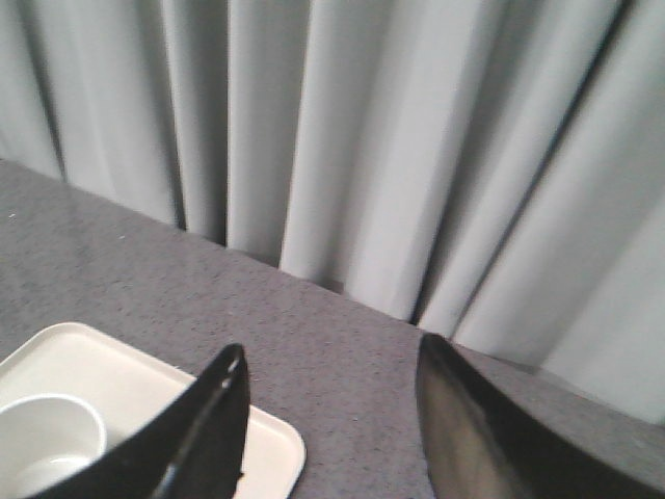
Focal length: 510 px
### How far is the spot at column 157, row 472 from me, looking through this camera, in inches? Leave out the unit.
2.6

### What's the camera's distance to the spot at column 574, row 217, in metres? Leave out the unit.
0.494

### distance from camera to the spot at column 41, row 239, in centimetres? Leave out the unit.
66.3

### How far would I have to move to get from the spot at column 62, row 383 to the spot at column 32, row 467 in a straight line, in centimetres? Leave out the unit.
9.5

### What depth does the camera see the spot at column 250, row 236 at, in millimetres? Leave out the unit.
704

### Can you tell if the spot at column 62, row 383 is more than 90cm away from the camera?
no

